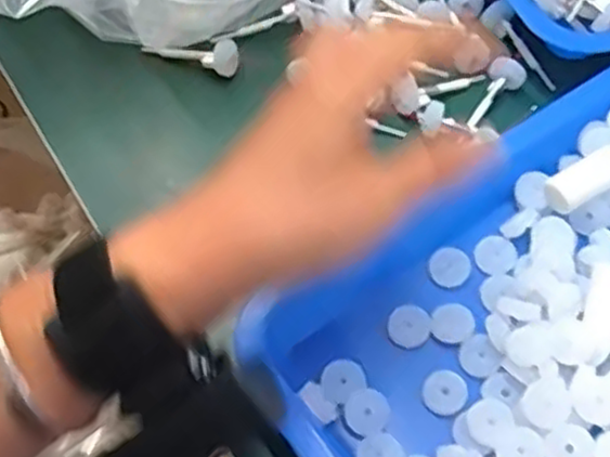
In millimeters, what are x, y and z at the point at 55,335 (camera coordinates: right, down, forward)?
(-82, 35, 257)

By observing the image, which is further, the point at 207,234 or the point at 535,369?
the point at 535,369

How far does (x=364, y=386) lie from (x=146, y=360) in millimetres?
128

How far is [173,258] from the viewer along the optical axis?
0.264 metres

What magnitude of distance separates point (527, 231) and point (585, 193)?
0.112 feet

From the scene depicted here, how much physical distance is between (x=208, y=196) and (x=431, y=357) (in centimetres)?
16.6

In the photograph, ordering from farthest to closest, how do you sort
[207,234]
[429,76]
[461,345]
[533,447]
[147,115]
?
[147,115] → [429,76] → [461,345] → [533,447] → [207,234]

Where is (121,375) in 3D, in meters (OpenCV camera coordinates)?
(-0.065, 0.052, 0.278)

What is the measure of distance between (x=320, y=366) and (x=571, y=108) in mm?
198

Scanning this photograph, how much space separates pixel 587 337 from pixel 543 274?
3.8 cm

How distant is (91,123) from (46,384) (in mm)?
383

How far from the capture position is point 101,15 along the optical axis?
1.578 feet

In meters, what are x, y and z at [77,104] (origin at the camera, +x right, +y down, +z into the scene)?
(-0.172, -0.094, 0.597)

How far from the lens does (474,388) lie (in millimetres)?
375

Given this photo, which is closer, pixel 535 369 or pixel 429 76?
pixel 535 369

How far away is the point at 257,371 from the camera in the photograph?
0.294 m

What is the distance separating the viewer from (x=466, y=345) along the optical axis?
1.254 ft

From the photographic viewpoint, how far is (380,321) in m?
0.397

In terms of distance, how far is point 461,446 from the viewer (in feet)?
1.140

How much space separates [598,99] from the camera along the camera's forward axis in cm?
43.3

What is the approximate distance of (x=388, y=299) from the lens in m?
0.403

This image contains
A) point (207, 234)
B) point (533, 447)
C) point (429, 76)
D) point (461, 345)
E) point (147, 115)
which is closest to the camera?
point (207, 234)

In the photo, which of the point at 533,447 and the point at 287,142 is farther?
the point at 533,447
